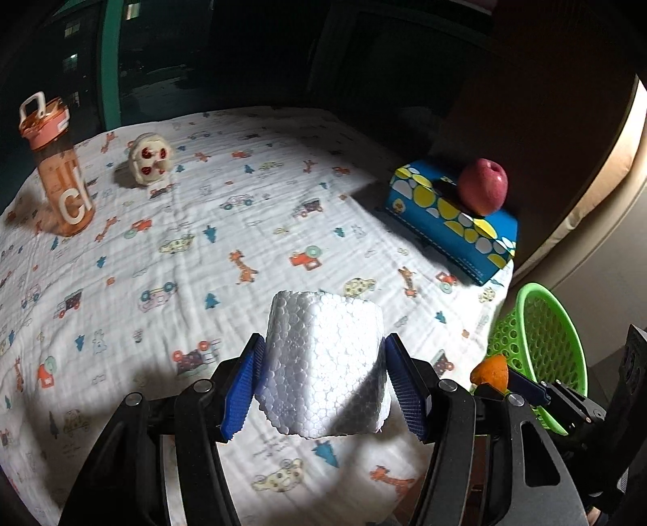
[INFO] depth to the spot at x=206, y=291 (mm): 251
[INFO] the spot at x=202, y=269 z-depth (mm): 266
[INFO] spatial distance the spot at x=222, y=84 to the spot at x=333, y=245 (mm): 532
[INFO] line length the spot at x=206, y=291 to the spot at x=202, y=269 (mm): 32
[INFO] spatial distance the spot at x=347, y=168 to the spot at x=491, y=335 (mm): 401
